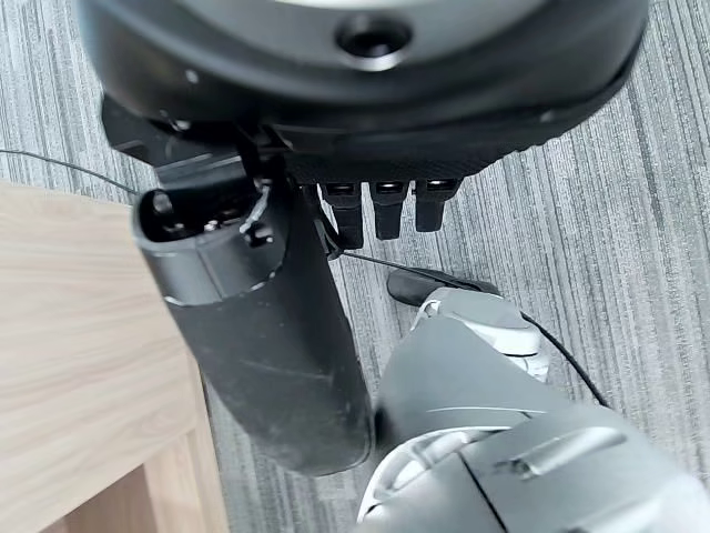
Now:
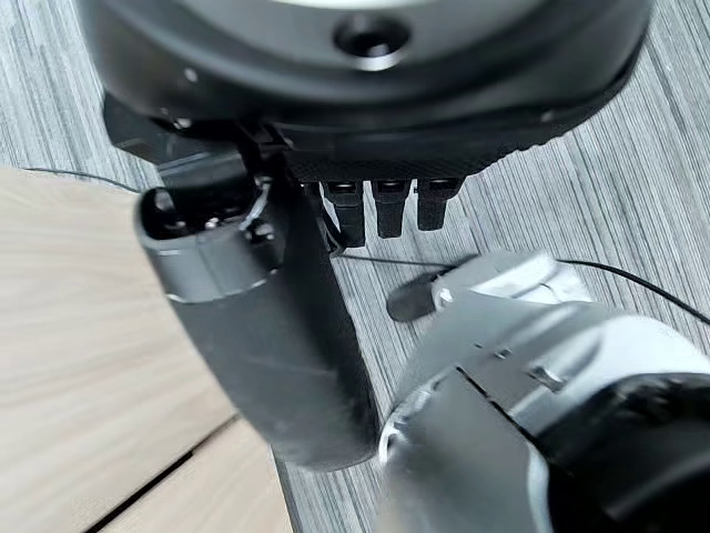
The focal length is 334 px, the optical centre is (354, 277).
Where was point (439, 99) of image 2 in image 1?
on the gripper
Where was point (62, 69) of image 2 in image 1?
[68, 58]
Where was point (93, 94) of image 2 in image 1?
[95, 90]
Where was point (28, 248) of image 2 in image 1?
out of view
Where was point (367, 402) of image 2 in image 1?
on the gripper
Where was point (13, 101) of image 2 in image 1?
[15, 80]
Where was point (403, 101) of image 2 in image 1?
on the gripper
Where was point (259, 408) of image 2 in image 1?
on the gripper
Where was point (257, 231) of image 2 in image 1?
on the gripper
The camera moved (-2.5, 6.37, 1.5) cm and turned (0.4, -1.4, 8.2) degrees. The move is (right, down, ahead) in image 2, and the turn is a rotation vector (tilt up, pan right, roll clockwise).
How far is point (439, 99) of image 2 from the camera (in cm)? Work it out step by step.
Same point in image 1: it moves with the camera, so can't triangulate
Estimated depth ≈ 4.8 cm
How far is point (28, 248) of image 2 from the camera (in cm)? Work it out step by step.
Same point in image 1: out of view, so can't triangulate
Estimated depth ≈ 29.7 cm
